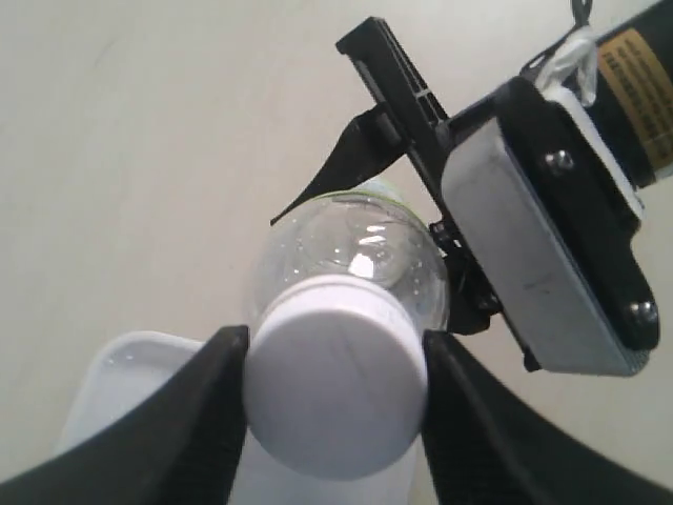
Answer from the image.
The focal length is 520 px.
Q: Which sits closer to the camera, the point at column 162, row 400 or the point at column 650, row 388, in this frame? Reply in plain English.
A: The point at column 162, row 400 sits closer.
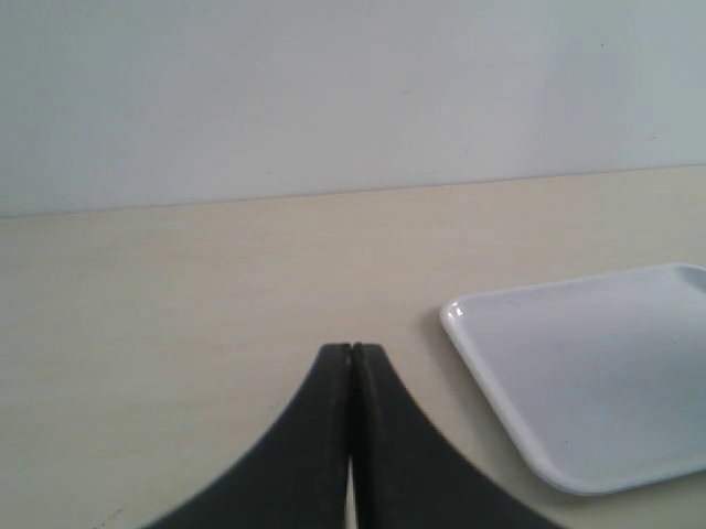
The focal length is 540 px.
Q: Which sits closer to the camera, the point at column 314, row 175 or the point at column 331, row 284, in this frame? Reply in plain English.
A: The point at column 331, row 284 sits closer.
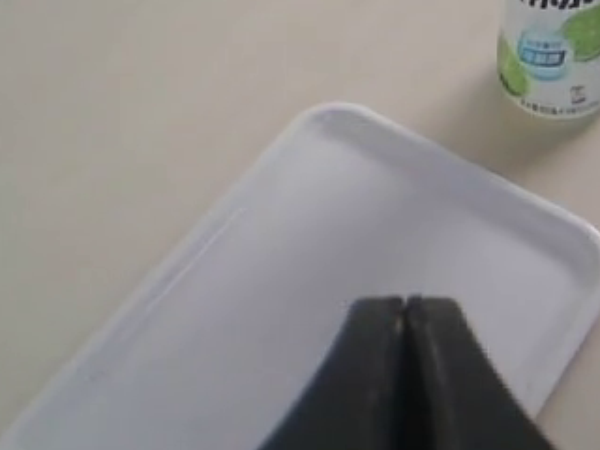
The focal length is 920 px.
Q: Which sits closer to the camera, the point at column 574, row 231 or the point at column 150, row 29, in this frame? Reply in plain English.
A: The point at column 574, row 231 sits closer.
